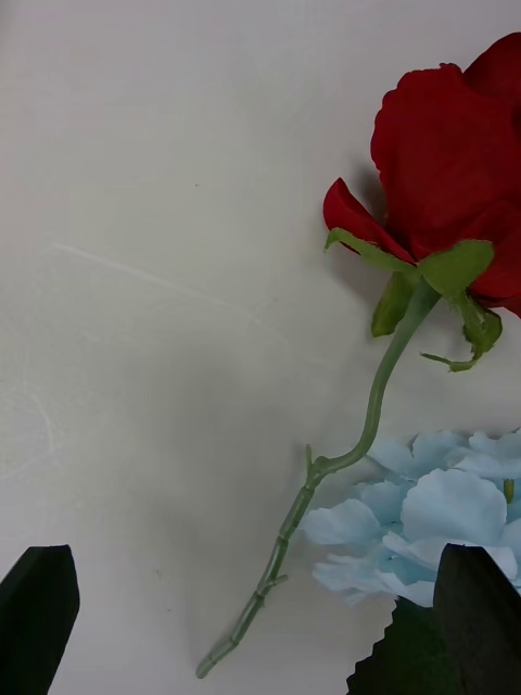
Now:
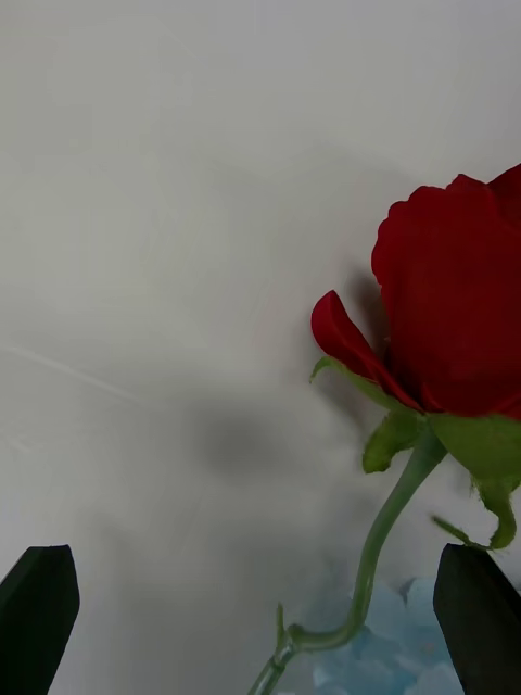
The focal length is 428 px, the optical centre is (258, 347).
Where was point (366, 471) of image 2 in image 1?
[374, 336]
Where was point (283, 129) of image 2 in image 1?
[291, 41]
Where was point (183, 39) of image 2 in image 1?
out of view
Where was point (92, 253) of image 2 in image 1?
[136, 165]
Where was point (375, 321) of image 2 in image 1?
[377, 210]
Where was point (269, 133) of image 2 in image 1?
[279, 45]
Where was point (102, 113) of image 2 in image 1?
[135, 38]
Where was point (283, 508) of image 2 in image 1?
[307, 378]
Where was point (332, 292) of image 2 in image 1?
[339, 179]
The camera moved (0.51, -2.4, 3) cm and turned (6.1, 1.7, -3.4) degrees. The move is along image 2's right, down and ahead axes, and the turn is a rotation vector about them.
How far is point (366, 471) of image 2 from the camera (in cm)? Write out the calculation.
Match in image 1: (374, 336)
Lens distortion: small
Without the rotation = (374, 336) rotated by (-6.1, -1.7, 3.4) degrees = (360, 388)
Shift in y = 388 − 471 = -83 px
Pixels from centre = 388 − 347 = 41 px
Depth = (focal length × move down − pixels from centre × move ahead) ÷ shift = (428 × (-2.4) − 41 × 3) ÷ (-83) = (-1027.2 − 123) ÷ (-83) = -1150.2 ÷ (-83) = 13.9 cm
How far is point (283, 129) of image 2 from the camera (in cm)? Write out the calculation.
Match in image 1: (291, 41)
Lens distortion: too large to triangulate
Estimated depth ≈ 12.7 cm
